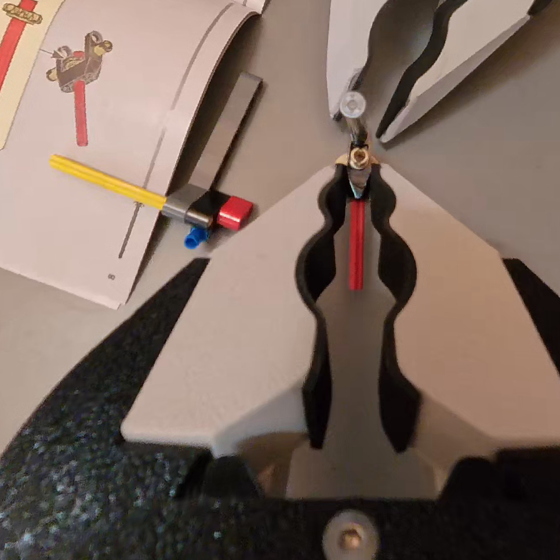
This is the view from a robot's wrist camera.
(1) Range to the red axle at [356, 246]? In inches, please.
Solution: 6.5 inches.
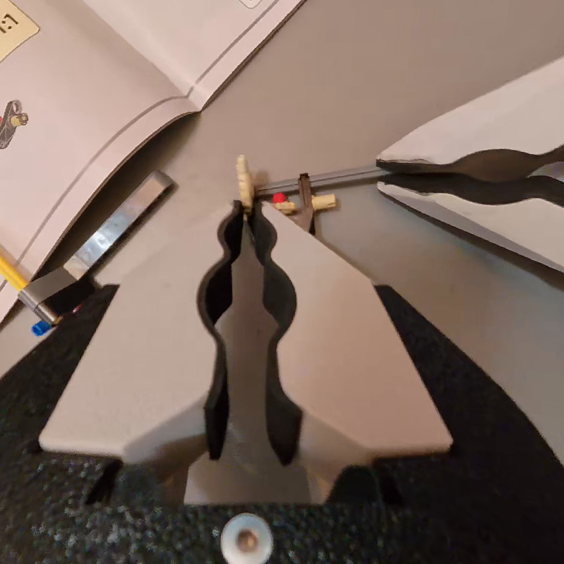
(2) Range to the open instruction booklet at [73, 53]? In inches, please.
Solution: 5.5 inches.
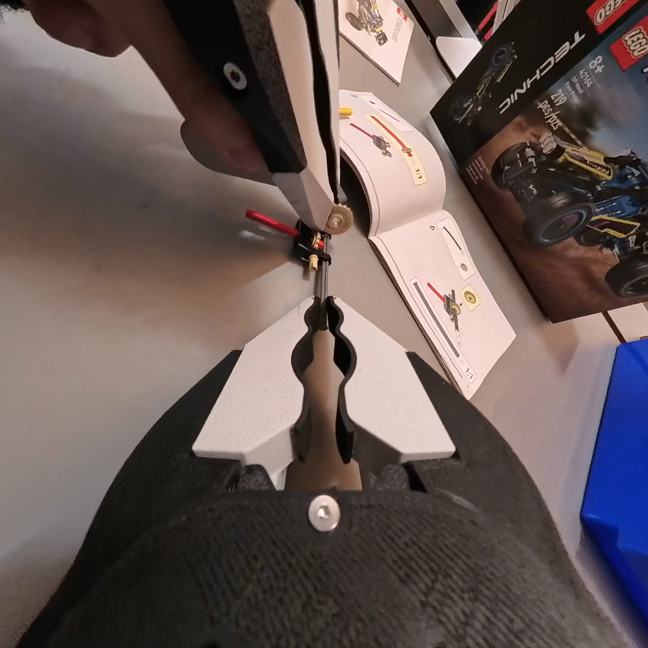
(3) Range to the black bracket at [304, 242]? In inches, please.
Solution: 6.2 inches.
